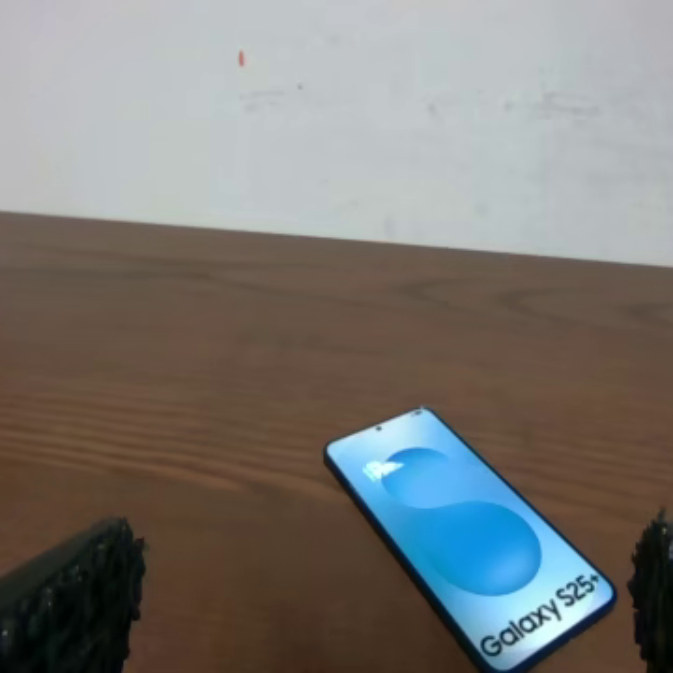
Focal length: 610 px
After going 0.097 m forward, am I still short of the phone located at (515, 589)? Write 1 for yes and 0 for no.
1
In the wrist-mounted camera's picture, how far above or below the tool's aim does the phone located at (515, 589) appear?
down: 0.148 m
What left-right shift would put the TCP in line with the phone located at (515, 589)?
right: 0.055 m
